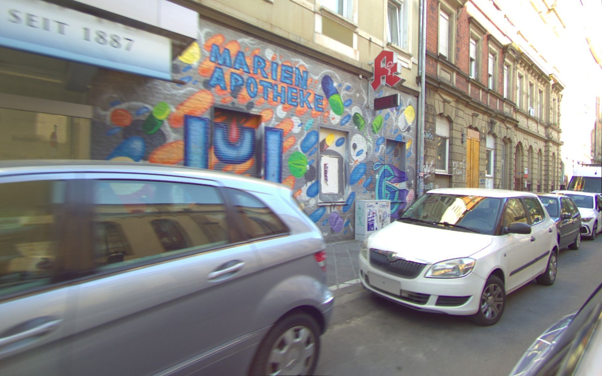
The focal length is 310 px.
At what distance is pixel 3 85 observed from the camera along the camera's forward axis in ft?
13.9

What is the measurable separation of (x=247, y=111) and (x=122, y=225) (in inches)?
144

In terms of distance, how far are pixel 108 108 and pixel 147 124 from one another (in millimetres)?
535

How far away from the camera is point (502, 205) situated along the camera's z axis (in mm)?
4043

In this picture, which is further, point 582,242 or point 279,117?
point 582,242

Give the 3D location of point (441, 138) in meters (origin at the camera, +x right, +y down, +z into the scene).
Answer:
(5.44, -1.65, 11.71)

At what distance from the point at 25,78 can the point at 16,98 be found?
1.01 meters

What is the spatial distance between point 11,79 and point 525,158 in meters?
21.3

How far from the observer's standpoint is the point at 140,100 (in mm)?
4735

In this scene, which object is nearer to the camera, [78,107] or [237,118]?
[78,107]

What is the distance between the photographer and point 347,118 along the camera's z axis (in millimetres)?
7727

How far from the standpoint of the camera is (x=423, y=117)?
9.39 metres

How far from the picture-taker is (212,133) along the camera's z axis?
17.9ft

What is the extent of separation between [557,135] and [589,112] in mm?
13547

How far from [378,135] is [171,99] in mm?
5536

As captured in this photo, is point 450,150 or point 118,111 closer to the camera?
point 118,111

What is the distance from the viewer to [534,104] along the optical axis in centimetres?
1863

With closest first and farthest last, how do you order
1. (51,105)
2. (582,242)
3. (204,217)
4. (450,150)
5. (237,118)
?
(204,217) → (51,105) → (237,118) → (582,242) → (450,150)

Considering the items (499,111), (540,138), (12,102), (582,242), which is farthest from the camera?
(540,138)

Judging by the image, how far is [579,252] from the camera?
299 inches

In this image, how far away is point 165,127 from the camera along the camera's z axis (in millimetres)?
4938

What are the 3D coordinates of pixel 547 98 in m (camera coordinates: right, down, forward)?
(16.22, -5.38, 20.16)

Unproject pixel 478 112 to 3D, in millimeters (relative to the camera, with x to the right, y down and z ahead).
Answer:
(7471, -2857, 12802)
